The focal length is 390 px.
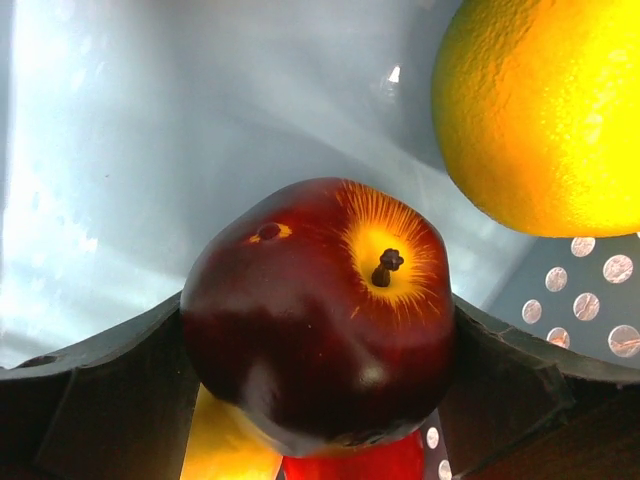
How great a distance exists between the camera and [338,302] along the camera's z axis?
8.2cm

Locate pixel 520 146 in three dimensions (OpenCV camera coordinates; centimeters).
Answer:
(4.3, -2.0, 8.2)

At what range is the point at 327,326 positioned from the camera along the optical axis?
0.080 m

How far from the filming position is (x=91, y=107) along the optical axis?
4.96 inches

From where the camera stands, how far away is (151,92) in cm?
12.5

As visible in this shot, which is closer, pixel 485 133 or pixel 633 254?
pixel 485 133

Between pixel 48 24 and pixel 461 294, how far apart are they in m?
0.172

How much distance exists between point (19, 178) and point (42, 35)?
4.9 centimetres

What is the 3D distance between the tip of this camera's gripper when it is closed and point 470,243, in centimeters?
6.3

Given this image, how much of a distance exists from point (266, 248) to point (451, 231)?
88mm

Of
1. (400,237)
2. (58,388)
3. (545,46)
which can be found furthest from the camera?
(400,237)

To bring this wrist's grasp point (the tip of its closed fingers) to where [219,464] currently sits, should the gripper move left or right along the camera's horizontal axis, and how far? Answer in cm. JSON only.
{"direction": "left", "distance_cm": 2.7}

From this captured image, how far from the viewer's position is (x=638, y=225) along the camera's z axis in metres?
0.086

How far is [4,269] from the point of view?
151 mm

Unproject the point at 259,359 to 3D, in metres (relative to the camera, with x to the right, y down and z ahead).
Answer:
(-0.013, 0.025, 0.082)

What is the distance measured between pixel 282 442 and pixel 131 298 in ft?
0.331

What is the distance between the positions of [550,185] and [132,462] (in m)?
0.101

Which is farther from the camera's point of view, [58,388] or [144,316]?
[144,316]

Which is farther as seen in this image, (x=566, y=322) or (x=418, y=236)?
(x=566, y=322)

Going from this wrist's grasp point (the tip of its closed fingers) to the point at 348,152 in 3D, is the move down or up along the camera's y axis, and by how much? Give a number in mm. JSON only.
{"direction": "up", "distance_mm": 48}

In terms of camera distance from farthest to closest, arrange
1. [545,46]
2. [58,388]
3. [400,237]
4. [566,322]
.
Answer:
[566,322], [400,237], [545,46], [58,388]

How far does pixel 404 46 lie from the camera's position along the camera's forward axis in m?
0.121

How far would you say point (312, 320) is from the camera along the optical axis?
0.262ft

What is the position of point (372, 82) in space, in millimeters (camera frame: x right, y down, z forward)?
(17, -51, 125)

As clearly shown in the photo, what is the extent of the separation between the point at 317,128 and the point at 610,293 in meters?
0.104

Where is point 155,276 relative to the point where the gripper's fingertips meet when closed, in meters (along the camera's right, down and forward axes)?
(-0.064, -0.003, 0.005)

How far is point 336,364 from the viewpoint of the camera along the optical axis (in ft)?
0.259
